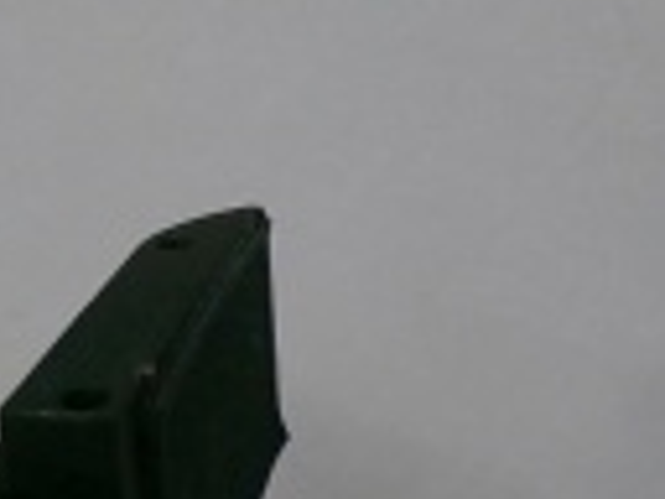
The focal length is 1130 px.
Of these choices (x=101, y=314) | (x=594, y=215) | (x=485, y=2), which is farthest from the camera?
(x=485, y=2)

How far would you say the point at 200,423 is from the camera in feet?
0.267

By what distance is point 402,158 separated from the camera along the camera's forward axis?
187 millimetres

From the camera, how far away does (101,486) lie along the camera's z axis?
7.1cm

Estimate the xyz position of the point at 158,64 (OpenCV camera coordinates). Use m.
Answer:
(-0.031, -0.034, 0.212)

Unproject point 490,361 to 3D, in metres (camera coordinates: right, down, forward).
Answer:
(0.022, 0.015, 0.154)

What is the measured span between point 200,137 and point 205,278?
0.361 feet

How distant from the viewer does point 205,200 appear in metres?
0.184

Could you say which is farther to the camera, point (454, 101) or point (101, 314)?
point (454, 101)

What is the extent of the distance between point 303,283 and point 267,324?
6.9cm

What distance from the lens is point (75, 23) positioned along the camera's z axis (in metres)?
0.224

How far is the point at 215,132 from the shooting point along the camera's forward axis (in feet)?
0.645

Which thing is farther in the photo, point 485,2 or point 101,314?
point 485,2

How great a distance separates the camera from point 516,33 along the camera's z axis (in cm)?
21.0

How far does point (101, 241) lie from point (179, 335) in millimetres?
103

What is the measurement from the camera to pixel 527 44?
207 millimetres

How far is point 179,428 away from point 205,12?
159 millimetres

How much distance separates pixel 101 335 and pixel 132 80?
0.135 meters

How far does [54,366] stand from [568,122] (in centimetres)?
13.0

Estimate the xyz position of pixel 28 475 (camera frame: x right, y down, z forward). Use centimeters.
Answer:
(-1.8, 1.4, 7.3)

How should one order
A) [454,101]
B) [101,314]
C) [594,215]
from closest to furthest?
[101,314] < [594,215] < [454,101]

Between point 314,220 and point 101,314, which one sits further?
point 314,220

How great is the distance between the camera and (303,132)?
194 mm
